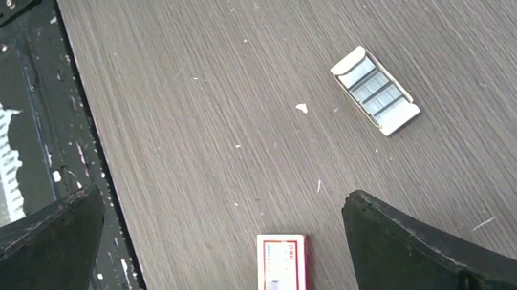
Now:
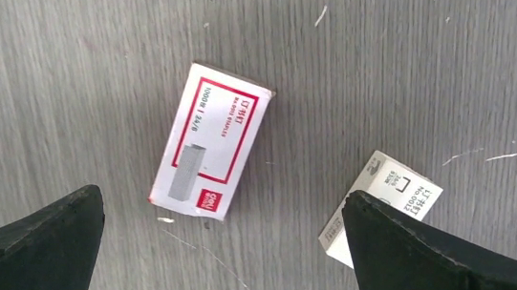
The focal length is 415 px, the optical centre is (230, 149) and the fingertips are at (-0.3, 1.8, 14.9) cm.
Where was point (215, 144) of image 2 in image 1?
[283, 276]
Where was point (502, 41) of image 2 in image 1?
[431, 156]
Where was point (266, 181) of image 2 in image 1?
out of view
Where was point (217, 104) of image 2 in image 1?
[276, 252]
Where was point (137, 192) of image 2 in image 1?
out of view
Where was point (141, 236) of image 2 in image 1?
out of view
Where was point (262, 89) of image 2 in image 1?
[297, 235]
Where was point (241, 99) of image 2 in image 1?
[287, 245]
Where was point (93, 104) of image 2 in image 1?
[217, 278]
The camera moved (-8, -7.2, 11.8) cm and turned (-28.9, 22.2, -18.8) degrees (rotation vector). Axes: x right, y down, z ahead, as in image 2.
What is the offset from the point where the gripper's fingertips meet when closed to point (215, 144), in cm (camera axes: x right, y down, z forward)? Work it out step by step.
In image 1: (283, 276)
Lens distortion: small
Corrected for the turn = (283, 276) rotated by (28.9, -22.2, 18.8) degrees = (110, 46)
Disparity in x = 110 − 215 = -105 px
Pixels from centre = 110 − 230 = -120 px
Depth = (focal length × move right − pixels from centre × move ahead) ÷ disparity = (415 × (-8) − (-120) × 11.8) ÷ (-105) = (-3320 − (-1416)) ÷ (-105) = -1904 ÷ (-105) = 18.1 cm
Right of the camera = (x − centre x) × depth ÷ focal length = (215 − 230) × 18.1 ÷ 415 = -0.7 cm
Down from the camera = (y − centre y) × depth ÷ focal length = (144 − 149) × 18.1 ÷ 415 = -0.2 cm
From the fingertips = (right, down, depth) − fingertips = (-0.7, -0.2, 18.1) − (-0.3, 1.8, 14.9) = (-0.4, -2.0, 3.2) cm
Between the fingers? no
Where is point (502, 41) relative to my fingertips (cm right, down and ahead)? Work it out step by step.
In image 1: (431, 156)
Lens distortion: small
Corrected for the turn = (431, 156) rotated by (28.9, -22.2, 18.8) degrees = (288, -17)
Disparity in x = 288 − 502 = -214 px
Pixels from centre = 288 − 230 = 58 px
Depth = (focal length × move right − pixels from centre × move ahead) ÷ disparity = (415 × (-8) − 58 × 11.8) ÷ (-214) = (-3320 − 684.4) ÷ (-214) = -4004.4 ÷ (-214) = 18.7 cm
Right of the camera = (x − centre x) × depth ÷ focal length = (502 − 230) × 18.7 ÷ 415 = 12.3 cm
Down from the camera = (y − centre y) × depth ÷ focal length = (41 − 149) × 18.7 ÷ 415 = -4.9 cm
From the fingertips = (right, down, depth) − fingertips = (12.3, -4.9, 18.7) − (-0.3, 1.8, 14.9) = (12.6, -6.7, 3.8) cm
Between the fingers? no
